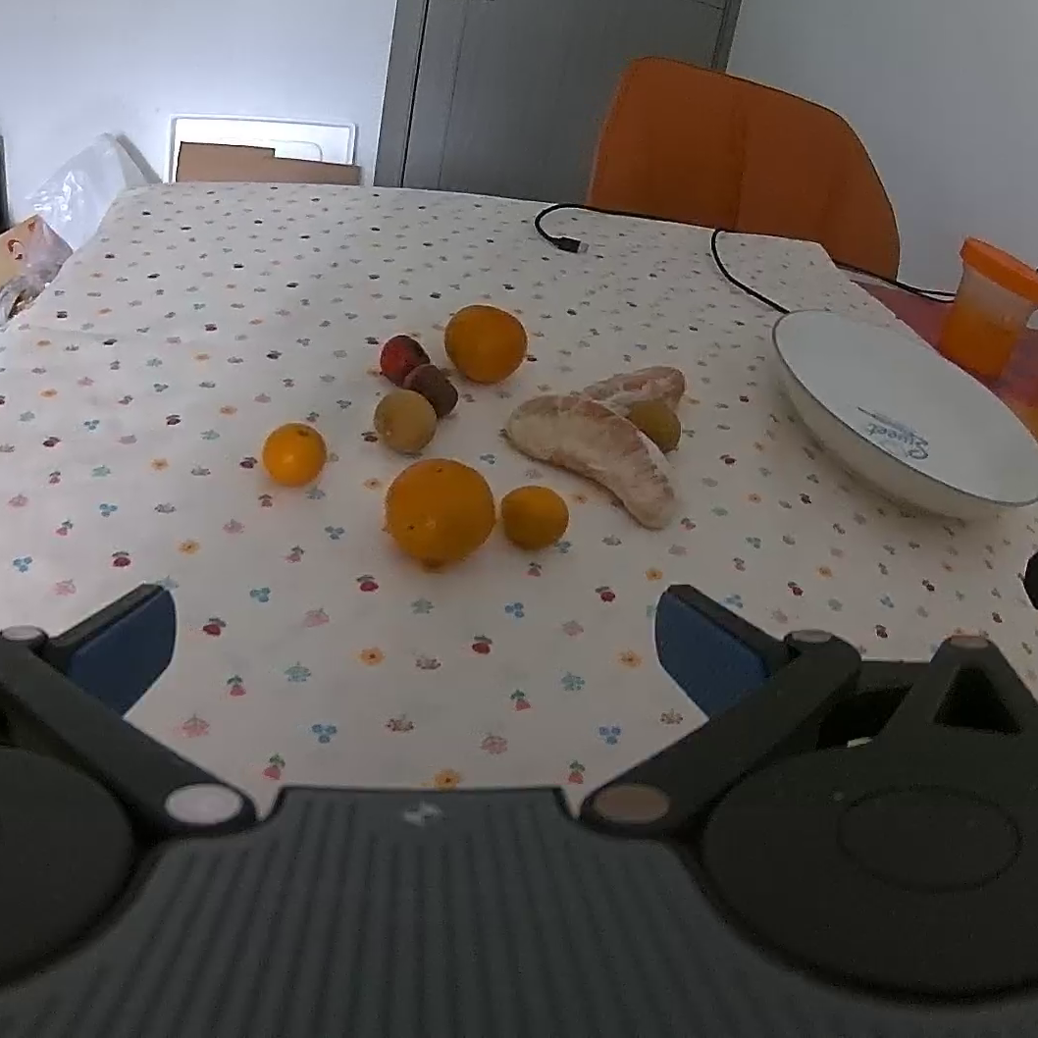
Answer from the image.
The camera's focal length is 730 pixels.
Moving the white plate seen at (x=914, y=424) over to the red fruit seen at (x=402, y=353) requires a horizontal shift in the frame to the left.
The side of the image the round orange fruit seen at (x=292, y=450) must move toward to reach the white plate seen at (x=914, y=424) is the right.
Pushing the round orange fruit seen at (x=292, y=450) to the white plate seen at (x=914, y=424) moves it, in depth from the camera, farther
